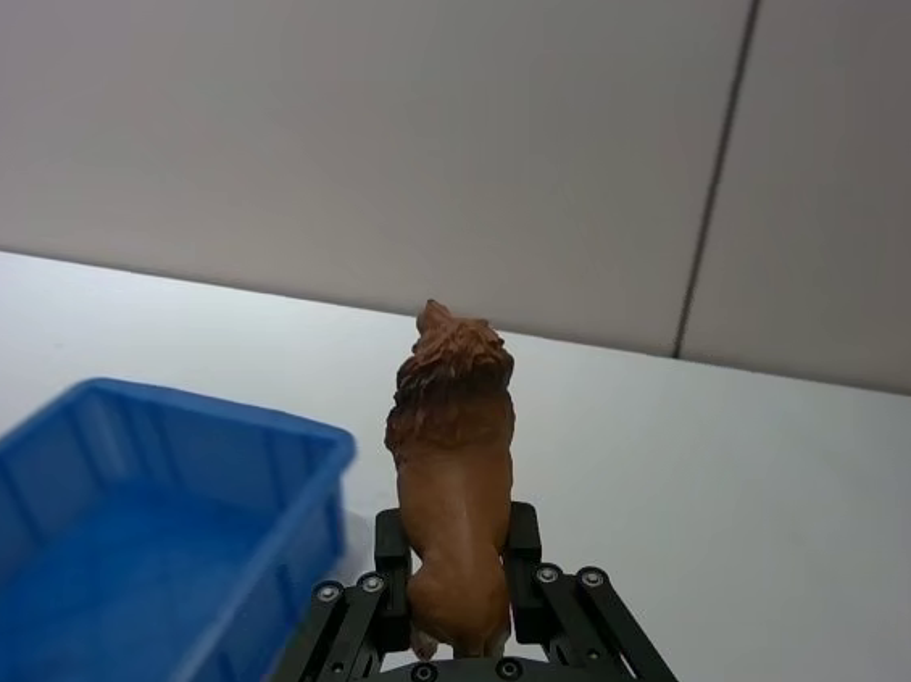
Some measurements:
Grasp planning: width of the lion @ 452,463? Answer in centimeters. Around 2.9 centimeters
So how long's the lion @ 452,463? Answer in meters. Around 0.078 meters
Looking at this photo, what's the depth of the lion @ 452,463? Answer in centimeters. Around 15.6 centimeters
